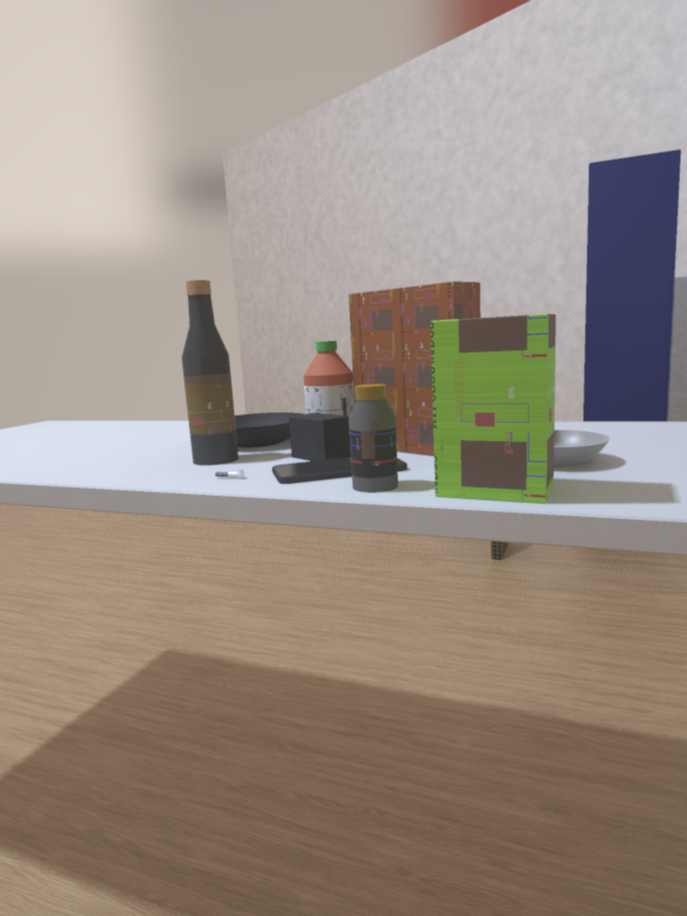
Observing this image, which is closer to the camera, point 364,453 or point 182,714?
point 364,453

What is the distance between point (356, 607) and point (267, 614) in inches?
11.14

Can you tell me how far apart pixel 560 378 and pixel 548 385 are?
10.109 ft

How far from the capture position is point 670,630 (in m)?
1.693

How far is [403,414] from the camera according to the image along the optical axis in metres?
0.778

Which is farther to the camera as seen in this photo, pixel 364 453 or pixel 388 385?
pixel 388 385

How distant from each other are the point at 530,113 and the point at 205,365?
3.267 m

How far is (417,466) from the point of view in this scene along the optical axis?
70.7 centimetres

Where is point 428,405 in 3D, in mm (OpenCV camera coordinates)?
(105, -64, 748)

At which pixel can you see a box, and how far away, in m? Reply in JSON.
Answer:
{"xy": [319, 436], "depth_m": 0.749}

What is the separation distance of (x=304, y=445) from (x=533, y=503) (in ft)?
1.076

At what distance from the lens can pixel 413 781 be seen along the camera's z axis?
1.181 m

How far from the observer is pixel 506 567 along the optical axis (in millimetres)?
2195

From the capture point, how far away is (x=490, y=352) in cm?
52.5

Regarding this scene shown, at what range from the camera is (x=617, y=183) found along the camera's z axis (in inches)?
85.22

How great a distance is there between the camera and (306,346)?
503.5 centimetres

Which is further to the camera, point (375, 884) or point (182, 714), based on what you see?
point (182, 714)

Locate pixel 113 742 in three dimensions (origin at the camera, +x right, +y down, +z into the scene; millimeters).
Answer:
(-512, 633, 1348)
